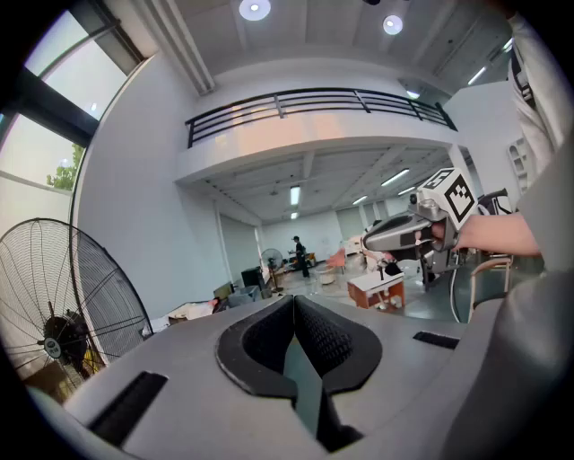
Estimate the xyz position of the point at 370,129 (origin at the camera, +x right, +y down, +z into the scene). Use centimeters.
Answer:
(115.2, -141.6, 152.3)

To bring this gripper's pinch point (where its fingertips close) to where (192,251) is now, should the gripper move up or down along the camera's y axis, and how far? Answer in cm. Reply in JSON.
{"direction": "down", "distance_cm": 27.1}

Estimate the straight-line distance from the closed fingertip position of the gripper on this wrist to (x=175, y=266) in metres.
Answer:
1.903

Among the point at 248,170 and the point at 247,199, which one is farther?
the point at 247,199

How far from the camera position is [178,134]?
1576mm

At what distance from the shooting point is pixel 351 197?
4.747 m

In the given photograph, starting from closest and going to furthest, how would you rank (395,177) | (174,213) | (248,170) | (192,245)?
(174,213), (192,245), (248,170), (395,177)

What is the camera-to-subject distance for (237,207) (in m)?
3.756

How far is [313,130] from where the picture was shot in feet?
5.064

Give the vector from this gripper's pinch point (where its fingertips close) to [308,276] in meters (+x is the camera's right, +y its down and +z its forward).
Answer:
(0.700, 1.731, 4.826)

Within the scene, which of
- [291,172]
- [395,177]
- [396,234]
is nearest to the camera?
[396,234]

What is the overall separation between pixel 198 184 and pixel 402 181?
19.800 feet

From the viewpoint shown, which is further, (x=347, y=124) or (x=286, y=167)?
(x=286, y=167)

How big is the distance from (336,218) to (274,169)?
3.555 m

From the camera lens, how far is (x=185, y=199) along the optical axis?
1765 mm

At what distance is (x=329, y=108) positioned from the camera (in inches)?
66.97

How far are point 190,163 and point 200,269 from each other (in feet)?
5.106

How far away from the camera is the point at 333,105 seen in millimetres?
1722

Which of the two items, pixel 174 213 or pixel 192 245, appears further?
pixel 192 245

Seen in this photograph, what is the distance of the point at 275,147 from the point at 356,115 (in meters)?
1.308

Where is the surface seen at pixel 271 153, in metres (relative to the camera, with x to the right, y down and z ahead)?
(-0.248, -0.999, 1.653)

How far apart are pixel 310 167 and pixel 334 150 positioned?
54.5cm

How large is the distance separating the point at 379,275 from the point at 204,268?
261.8cm

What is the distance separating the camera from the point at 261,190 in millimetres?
3329

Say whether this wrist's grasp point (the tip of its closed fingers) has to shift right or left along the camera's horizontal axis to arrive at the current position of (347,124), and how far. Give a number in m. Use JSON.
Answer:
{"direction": "right", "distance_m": 0.785}

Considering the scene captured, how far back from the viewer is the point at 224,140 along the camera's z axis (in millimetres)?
1582

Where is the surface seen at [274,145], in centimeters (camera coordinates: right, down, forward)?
(-19.3, -106.0, 155.9)
